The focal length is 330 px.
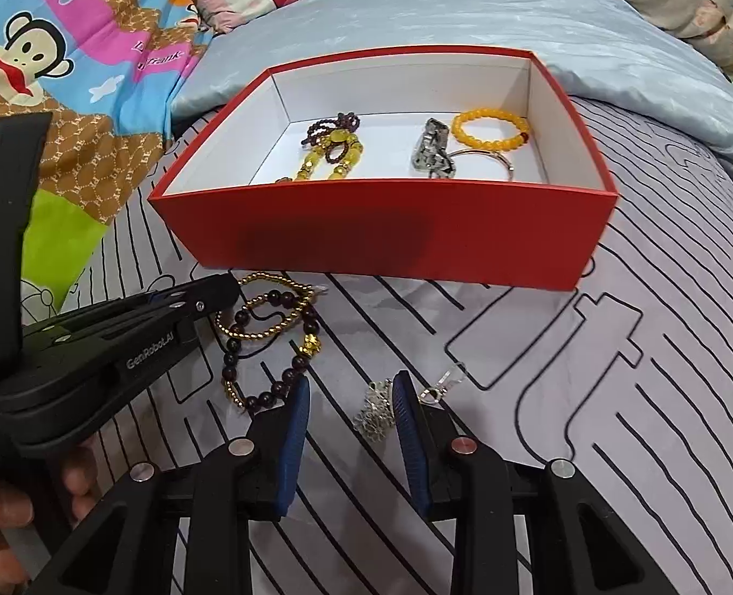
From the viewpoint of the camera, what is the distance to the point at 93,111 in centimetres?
29.9

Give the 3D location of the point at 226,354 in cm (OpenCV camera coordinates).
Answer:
(-7.3, 3.0, 16.3)

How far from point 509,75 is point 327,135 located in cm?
15.9

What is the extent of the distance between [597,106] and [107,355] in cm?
40.8

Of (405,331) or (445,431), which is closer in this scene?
(445,431)

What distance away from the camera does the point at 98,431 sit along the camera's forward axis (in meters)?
0.155

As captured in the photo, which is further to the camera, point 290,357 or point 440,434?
point 290,357

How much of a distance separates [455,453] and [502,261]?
0.318 ft

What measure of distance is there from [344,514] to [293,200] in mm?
136

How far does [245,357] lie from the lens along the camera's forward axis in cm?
16.6

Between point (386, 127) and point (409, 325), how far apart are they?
18.2 cm

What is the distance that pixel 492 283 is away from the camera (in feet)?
0.524

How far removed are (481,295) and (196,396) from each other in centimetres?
15.8

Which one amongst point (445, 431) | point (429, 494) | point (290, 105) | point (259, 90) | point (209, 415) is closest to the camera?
point (429, 494)

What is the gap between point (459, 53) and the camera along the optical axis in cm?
20.4

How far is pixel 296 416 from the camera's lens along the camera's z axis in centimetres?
9.5

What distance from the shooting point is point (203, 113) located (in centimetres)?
36.5

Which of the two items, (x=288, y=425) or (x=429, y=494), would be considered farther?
(x=288, y=425)

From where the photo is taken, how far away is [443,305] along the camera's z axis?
16.0 centimetres

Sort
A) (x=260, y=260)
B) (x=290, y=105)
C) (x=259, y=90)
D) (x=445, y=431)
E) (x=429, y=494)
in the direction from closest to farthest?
(x=429, y=494) → (x=445, y=431) → (x=260, y=260) → (x=259, y=90) → (x=290, y=105)

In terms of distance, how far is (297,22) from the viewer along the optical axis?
1.486 feet

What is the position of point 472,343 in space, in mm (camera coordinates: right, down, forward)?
(49, 21, 148)

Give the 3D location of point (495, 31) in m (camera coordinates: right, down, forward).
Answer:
(0.164, -0.327, 0.291)
